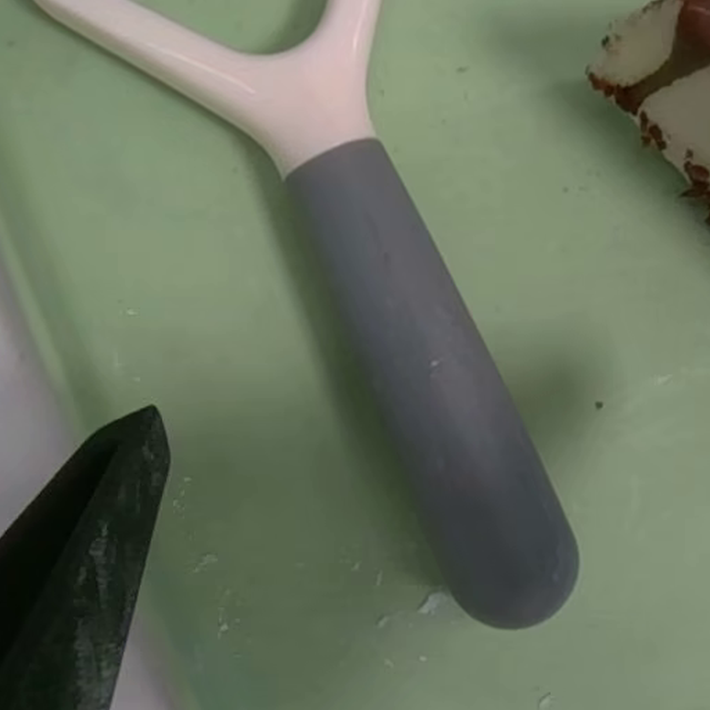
(1) Of the two ends of the x-interval covering the peeler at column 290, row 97 and the grey handle, which, right or left, is set by the grey handle?
A. left
B. right
Solution: B
(2) If a detector's box for the peeler landed squarely on the grey handle, is the box displaced to the right or left of where it belongs?
A. left
B. right
Solution: B
(3) Trimming the image upward from its lower edge, which of the peeler or the grey handle is the last to be trimmed off?
A. the grey handle
B. the peeler
Solution: B
